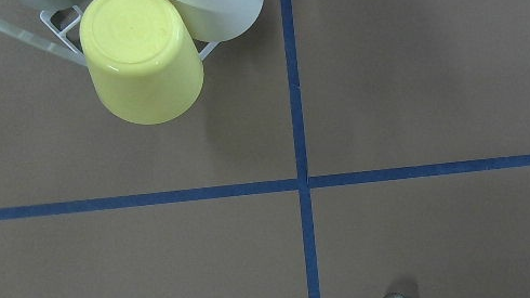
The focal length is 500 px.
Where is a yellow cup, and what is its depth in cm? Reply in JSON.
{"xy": [141, 55], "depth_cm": 29.0}
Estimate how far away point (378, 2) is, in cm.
44.9
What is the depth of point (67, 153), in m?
0.438
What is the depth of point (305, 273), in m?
0.427
